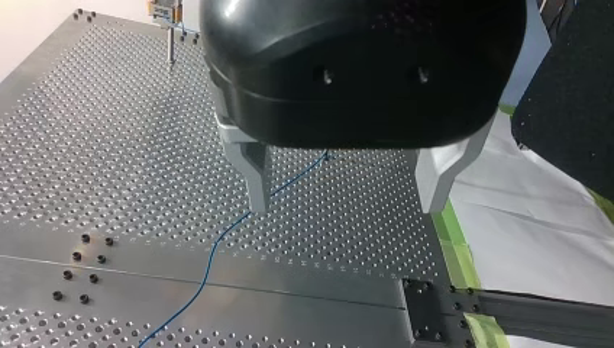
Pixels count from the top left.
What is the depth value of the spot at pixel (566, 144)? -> 1031 millimeters
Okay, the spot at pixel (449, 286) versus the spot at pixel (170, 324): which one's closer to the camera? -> the spot at pixel (170, 324)
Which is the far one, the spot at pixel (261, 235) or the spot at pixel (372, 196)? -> the spot at pixel (372, 196)
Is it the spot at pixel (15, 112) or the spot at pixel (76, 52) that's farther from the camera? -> the spot at pixel (76, 52)
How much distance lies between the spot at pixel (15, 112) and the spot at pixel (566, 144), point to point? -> 1129 millimeters
